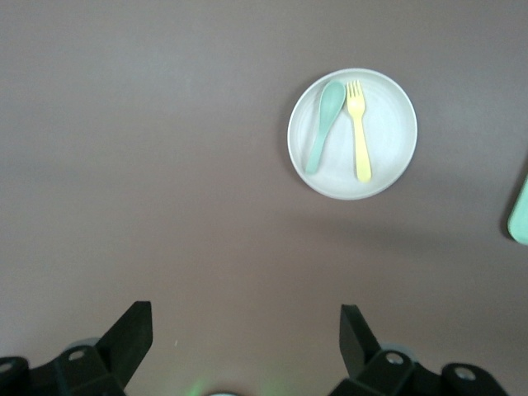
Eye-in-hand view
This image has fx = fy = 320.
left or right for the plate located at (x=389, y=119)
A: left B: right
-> B: right
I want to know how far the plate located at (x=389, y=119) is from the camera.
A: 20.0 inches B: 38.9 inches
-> A: 20.0 inches
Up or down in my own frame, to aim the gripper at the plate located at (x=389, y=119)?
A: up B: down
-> A: up
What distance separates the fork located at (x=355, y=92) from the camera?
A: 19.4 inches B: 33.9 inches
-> A: 19.4 inches
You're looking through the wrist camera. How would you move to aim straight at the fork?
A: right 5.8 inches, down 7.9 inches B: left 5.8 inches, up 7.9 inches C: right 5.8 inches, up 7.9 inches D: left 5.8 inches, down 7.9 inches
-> C: right 5.8 inches, up 7.9 inches
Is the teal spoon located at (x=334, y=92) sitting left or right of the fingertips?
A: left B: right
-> B: right
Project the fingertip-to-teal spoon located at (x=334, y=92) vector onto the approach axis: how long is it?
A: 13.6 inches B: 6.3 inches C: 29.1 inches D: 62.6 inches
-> A: 13.6 inches
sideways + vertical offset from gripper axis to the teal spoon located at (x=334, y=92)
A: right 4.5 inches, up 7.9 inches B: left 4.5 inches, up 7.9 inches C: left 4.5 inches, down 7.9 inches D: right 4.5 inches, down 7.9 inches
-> A: right 4.5 inches, up 7.9 inches
